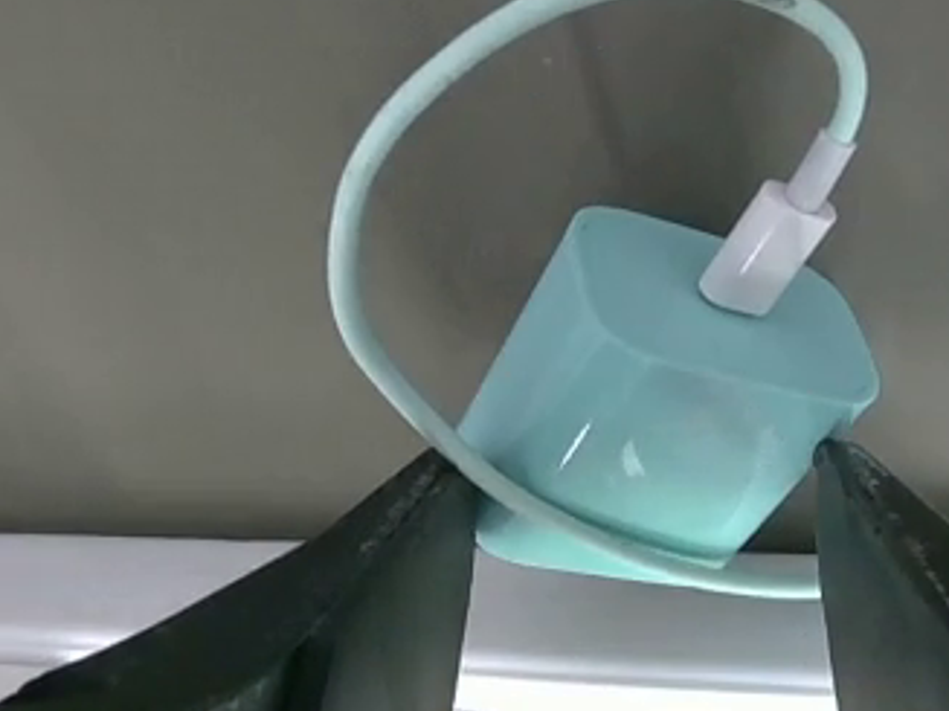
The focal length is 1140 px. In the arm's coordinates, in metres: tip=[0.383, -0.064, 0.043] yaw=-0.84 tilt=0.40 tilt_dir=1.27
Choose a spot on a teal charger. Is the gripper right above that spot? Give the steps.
Teal charger: at (663, 413)
Spot straight below the gripper: (642, 472)
Offset right in the image: about 0.005 m
Offset up in the image: about 0.016 m
Image right, in the arm's axes = (cos(yaw), sin(yaw)) = (cos(-0.84), sin(-0.84)) = (0.667, -0.745)
Image up, in the arm's axes = (-sin(yaw), cos(yaw)) = (0.745, 0.667)
Move = offset right * image right + offset up * image up = 0.005 * (0.667, -0.745) + 0.016 * (0.745, 0.667) = (0.015, 0.007) m
Goal = tip + move = (0.383, -0.064) + (0.015, 0.007) = (0.398, -0.057) m
Length of the move = sqrt(0.015^2 + 0.007^2) = 0.017 m
Lined up (within 0.02 m)? 0.017 < 0.02, so yes
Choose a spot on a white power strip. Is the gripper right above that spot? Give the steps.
White power strip: at (616, 703)
Spot straight below the gripper: (642, 472)
Offset right in the image: about -0.004 m
Offset up in the image: about -0.045 m
Image right, in the arm's axes = (cos(yaw), sin(yaw)) = (cos(-0.84), sin(-0.84)) = (0.667, -0.745)
Image up, in the arm's axes = (-sin(yaw), cos(yaw)) = (0.745, 0.667)
Move = offset right * image right + offset up * image up = -0.004 * (0.667, -0.745) + (-0.045) * (0.745, 0.667) = (-0.036, -0.027) m
Goal = tip + move = (0.383, -0.064) + (-0.036, -0.027) = (0.347, -0.091) m
Length of the move = sqrt((-0.036)^2 + (-0.027)^2) = 0.045 m
Lined up (within 0.02 m)? 0.045 >= 0.02, so no
